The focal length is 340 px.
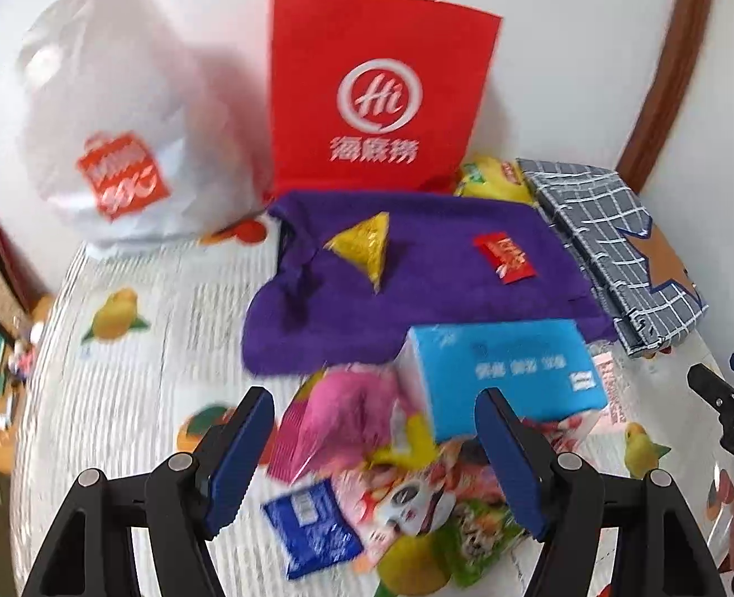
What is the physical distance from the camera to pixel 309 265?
0.345 m

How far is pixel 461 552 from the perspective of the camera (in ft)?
0.554

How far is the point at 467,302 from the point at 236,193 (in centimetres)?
27.7

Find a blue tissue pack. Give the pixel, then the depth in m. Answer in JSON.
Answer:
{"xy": [503, 368], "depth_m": 0.221}

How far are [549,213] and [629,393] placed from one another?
10.17 inches

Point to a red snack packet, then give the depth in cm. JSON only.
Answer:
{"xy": [505, 257], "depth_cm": 36.2}

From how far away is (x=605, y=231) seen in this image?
42.8 centimetres

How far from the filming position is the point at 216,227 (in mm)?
363

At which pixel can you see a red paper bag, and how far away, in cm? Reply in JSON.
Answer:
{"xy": [374, 88], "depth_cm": 30.1}

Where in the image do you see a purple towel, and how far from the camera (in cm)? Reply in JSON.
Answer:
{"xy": [425, 262], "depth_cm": 36.8}

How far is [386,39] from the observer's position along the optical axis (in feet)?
0.850

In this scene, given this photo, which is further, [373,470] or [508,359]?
[508,359]

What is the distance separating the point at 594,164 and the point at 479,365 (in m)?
0.601

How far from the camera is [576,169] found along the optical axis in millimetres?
472

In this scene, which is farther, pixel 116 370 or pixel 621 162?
pixel 621 162

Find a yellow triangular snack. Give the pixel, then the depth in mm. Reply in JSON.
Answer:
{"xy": [363, 245], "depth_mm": 315}

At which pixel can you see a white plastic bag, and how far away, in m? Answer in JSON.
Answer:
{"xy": [118, 138], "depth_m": 0.225}

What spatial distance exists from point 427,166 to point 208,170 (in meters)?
0.244

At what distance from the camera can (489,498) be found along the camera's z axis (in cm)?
19.6

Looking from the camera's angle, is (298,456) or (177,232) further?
(177,232)

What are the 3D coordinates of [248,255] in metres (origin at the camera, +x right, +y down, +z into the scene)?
(-0.127, -0.047, 0.354)

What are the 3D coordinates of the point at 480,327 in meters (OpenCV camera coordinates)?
(0.083, 0.021, 0.244)

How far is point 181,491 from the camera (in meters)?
0.062
